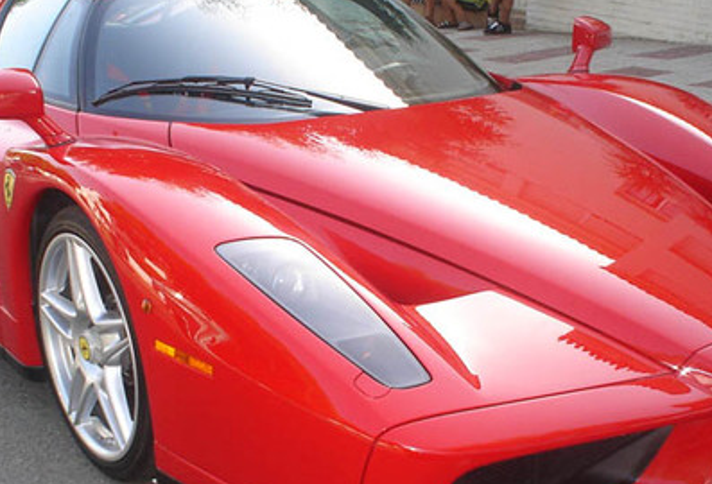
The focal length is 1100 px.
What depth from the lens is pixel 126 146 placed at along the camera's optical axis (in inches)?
122

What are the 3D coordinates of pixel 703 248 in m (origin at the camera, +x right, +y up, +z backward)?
(0.91, -0.02, -2.92)

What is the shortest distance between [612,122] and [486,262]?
145 centimetres

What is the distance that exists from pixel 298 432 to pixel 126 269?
2.27ft

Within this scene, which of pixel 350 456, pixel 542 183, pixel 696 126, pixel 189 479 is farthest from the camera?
pixel 696 126

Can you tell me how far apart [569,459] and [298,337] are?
0.61 m

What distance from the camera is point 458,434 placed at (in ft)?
7.00

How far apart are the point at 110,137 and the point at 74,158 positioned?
250mm

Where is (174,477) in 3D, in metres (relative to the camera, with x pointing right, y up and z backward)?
(-0.43, -0.56, -2.62)

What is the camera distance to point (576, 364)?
2367 mm

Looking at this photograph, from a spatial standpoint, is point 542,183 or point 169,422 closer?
point 169,422

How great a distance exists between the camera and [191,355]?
2.48 metres

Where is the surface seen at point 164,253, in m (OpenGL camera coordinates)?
(-0.45, -0.03, -2.60)

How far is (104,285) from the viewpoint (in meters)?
3.03

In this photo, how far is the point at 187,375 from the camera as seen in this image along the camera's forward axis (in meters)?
2.50

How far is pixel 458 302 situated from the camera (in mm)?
2598

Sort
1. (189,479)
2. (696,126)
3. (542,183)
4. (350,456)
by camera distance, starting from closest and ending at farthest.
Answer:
(350,456) < (189,479) < (542,183) < (696,126)

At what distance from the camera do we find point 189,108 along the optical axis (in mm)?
3351

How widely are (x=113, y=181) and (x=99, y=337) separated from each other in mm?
446

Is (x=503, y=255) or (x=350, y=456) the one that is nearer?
(x=350, y=456)

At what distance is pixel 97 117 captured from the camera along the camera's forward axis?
344cm

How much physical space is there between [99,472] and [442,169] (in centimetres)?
128
